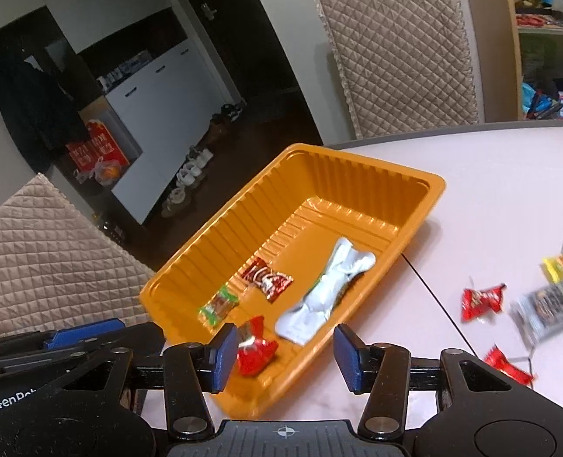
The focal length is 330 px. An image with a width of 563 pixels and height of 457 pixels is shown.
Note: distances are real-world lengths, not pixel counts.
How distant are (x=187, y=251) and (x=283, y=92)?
279.3 cm

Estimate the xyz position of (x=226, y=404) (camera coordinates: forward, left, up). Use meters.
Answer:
(0.207, 0.040, -0.125)

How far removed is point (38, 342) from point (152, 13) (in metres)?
2.84

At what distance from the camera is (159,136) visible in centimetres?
219.0

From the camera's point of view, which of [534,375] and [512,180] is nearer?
[534,375]

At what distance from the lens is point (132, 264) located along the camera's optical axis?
32.46 inches

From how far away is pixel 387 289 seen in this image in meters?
0.30

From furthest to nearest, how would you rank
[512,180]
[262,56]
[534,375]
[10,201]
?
[262,56], [10,201], [512,180], [534,375]

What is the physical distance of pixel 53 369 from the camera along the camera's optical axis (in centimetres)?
10.2

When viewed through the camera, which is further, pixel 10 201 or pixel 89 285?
pixel 89 285

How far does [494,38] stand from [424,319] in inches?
37.35

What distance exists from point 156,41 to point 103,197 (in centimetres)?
139.8

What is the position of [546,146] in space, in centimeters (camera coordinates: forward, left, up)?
(33.3, -36.6, 12.4)

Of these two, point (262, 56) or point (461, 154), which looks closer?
point (461, 154)

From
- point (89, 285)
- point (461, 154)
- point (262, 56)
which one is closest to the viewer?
point (461, 154)

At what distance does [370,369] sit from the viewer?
93 mm

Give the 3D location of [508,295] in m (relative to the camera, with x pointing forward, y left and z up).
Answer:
(0.239, -0.205, -0.057)

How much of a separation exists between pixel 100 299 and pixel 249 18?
2.58m

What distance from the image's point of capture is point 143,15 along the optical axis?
6.617 feet

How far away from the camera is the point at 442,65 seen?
2.705ft

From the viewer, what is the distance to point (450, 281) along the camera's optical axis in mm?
276

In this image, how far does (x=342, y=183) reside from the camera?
14.81 inches

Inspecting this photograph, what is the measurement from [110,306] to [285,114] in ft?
6.87
